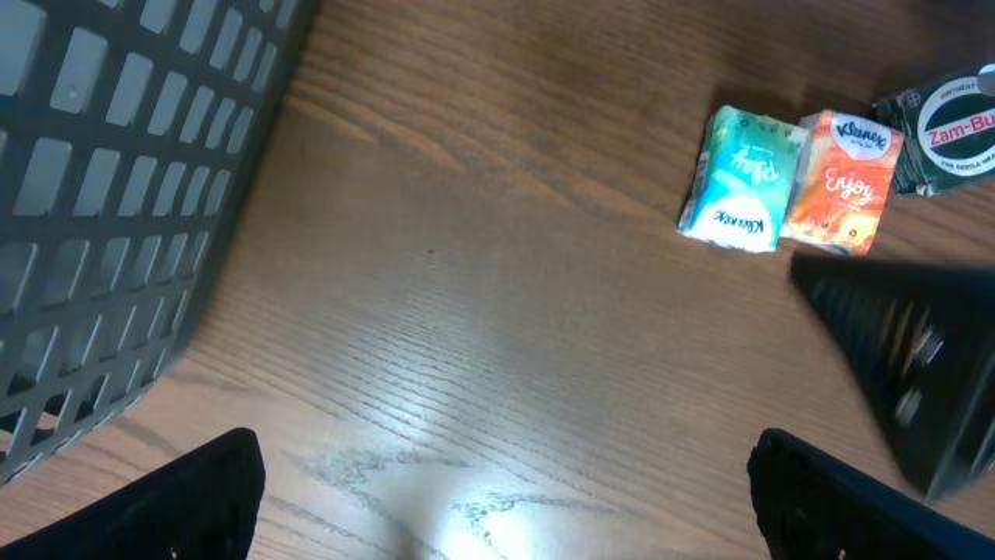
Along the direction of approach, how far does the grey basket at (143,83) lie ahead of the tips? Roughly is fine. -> ~12 centimeters
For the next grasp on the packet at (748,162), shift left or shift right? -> right
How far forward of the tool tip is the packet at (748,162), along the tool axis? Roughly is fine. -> ~21 centimeters
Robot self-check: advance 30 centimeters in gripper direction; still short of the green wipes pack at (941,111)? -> no
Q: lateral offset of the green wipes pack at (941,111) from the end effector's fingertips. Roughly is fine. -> right: 25 centimeters
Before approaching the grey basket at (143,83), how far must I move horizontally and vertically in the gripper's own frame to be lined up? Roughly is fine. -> left: 13 centimeters and up: 6 centimeters
